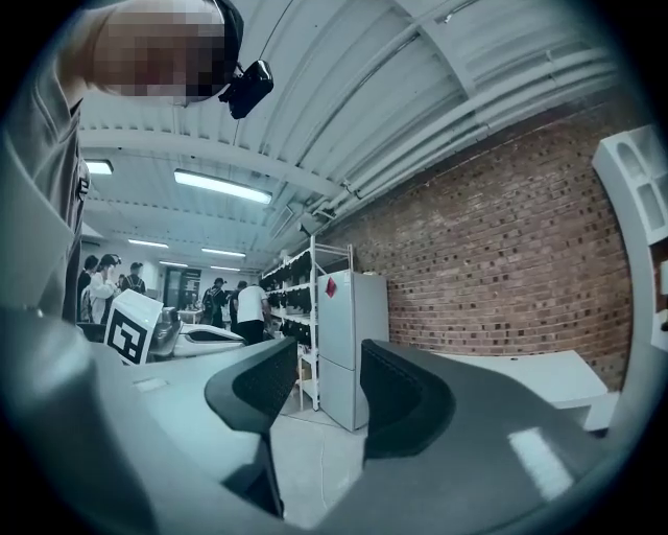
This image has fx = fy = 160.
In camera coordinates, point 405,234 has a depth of 1.55 meters.
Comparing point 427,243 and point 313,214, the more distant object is point 313,214.
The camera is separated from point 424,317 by 1.29 meters.
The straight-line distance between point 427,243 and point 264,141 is 1.99 meters.
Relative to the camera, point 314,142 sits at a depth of 1.47 meters.
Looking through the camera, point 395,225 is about 1.67 meters away.
